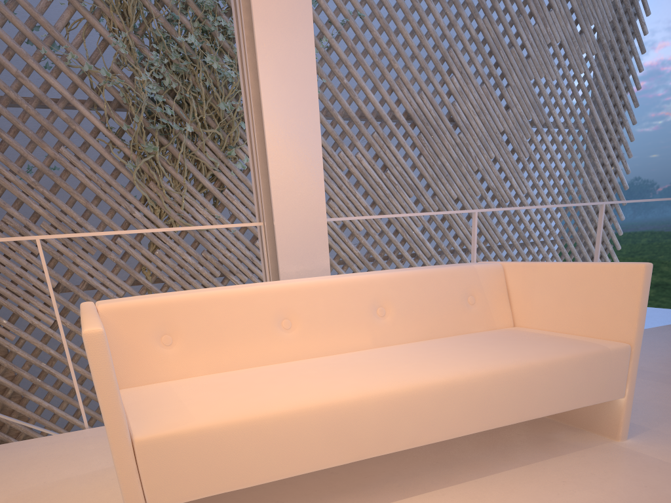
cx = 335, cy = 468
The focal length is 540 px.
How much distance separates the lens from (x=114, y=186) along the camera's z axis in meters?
2.54

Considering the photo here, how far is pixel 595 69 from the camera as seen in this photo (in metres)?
3.79

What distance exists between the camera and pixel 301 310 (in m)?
1.12

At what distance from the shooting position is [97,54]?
2.41m

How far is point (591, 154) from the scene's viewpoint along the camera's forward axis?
159 inches

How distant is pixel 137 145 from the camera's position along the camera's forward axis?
2.53 m

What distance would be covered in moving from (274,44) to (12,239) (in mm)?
773

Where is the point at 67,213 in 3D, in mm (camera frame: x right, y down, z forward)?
(-1235, -1174, 2481)

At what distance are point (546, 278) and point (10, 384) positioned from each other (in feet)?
8.00

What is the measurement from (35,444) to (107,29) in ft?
7.22

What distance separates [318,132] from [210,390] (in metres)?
0.90

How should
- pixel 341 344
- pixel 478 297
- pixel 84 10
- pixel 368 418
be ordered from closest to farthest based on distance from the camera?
1. pixel 368 418
2. pixel 341 344
3. pixel 478 297
4. pixel 84 10

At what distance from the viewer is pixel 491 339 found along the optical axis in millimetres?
1120

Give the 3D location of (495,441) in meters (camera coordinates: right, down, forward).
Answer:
(0.35, -0.06, 1.18)

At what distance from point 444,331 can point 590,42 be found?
3873mm

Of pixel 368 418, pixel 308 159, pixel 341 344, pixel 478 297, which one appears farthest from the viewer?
pixel 308 159

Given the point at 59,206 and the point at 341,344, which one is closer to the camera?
the point at 341,344

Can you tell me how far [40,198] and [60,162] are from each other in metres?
0.18

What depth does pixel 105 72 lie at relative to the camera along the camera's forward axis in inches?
91.7

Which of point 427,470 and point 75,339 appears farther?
point 75,339

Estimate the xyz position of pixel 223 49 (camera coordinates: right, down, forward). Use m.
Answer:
(-0.54, -2.03, 2.61)

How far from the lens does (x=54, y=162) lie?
11.7ft
